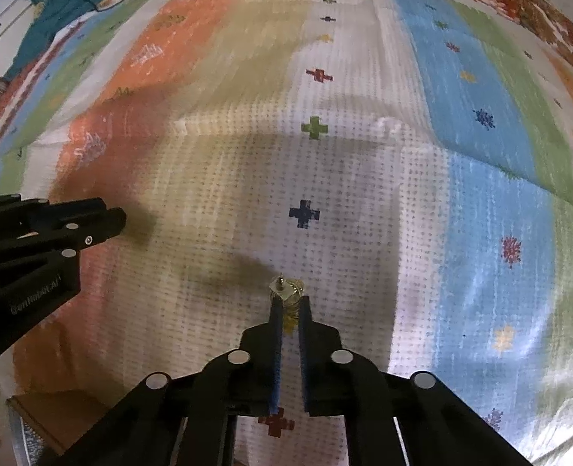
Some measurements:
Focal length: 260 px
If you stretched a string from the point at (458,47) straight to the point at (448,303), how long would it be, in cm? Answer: 28.0 cm
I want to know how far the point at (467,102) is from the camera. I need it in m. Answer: 0.165 m
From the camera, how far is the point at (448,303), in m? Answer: 0.124 m
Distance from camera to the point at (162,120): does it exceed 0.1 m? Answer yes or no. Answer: yes
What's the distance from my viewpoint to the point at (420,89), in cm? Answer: 16.8 cm
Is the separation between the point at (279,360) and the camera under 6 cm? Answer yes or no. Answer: no
